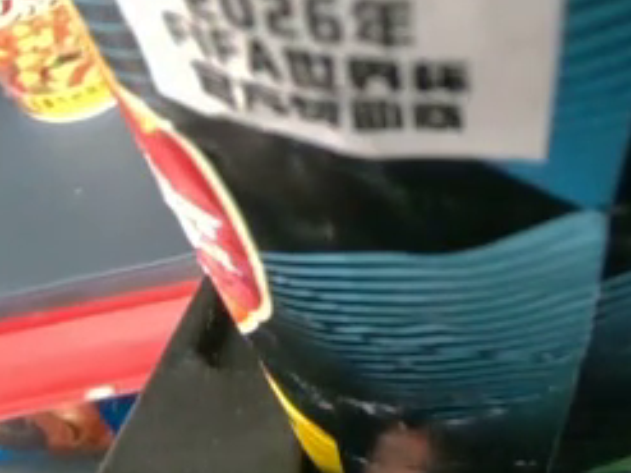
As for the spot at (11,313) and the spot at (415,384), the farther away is the spot at (11,313).
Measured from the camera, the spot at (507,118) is 40 mm away.
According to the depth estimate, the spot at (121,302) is 320 mm from the camera.
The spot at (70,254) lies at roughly 340 mm from the camera.
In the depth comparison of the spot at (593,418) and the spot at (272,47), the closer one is the spot at (272,47).
